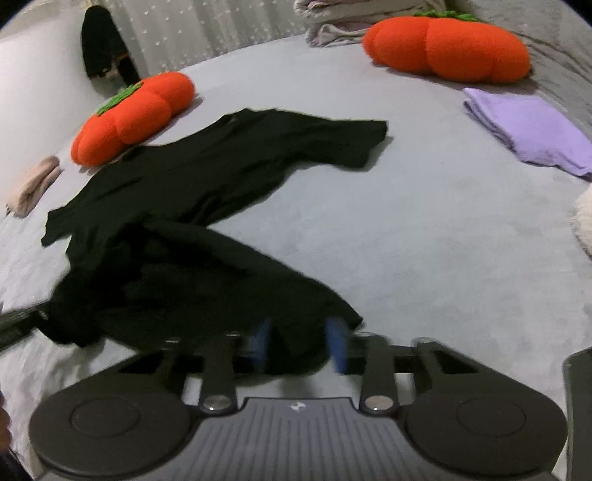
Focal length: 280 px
Which one is farther, camera-wise: the spot at pixel x=426, y=159 or the spot at pixel x=158, y=310?
=> spot at pixel x=426, y=159
Nearer to camera: the spot at pixel x=174, y=48, or the spot at pixel x=372, y=290?
=> spot at pixel x=372, y=290
How far from the camera would you say the spot at pixel x=163, y=107 is? Answer in cm. No need to be exact. Digits only.
=> 49
How far is the spot at pixel x=174, y=48 to the spot at pixel x=163, y=107? Answer in cm. No need to be exact. Digits only.
=> 217
Kindly provide the distance between the spot at pixel x=158, y=310 and the spot at pixel x=289, y=302. Answer in cm. No need to be exact. Digits only.
=> 10
How far do you reckon the spot at pixel x=426, y=159 is from the spot at pixel x=372, y=290? Answer in cm. No need to be exact. Digits only.
=> 17
Compute the depth of the spot at pixel x=500, y=278 in camera coordinates. Answer in cm. No need to be exact. Digits only.
=> 17
